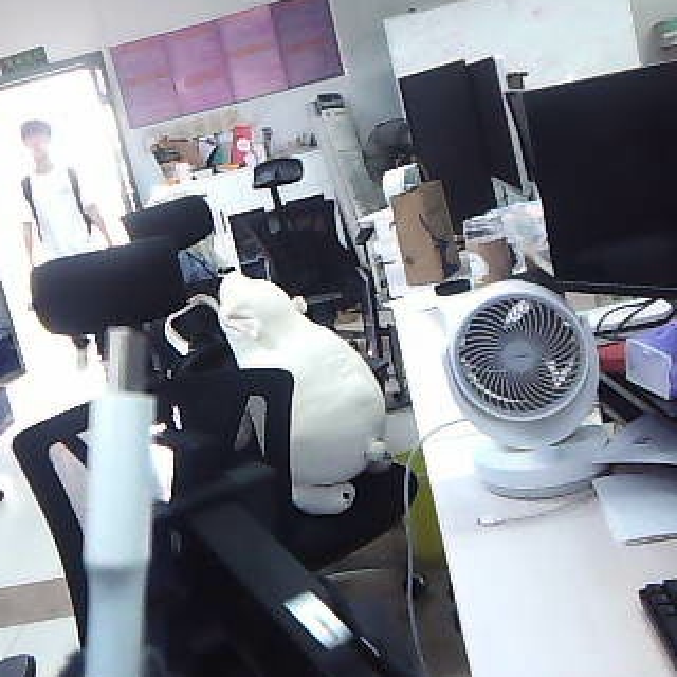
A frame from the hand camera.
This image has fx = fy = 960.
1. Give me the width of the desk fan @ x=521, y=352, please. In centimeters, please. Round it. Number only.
21
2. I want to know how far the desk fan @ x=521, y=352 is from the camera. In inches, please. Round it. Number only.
58
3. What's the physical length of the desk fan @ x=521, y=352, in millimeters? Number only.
324
